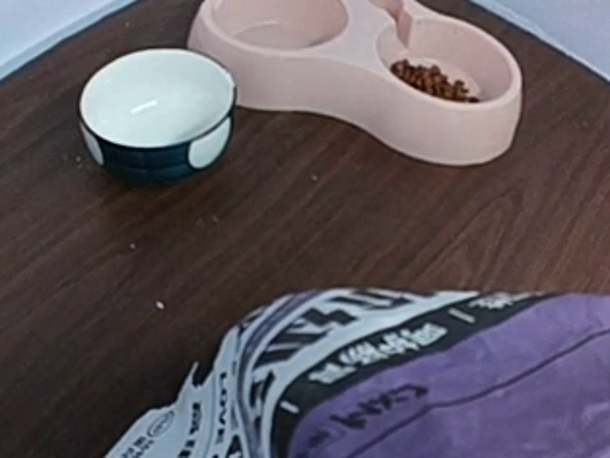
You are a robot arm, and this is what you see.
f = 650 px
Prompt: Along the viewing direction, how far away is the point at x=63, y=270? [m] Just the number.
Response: 0.434

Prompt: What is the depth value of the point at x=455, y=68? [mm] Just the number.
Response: 596

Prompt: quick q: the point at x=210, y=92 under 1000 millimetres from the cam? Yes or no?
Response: yes

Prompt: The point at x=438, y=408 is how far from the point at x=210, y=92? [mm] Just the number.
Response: 412

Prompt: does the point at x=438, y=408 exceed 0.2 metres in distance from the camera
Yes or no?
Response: no

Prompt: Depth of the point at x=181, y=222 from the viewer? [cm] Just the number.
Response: 46.9

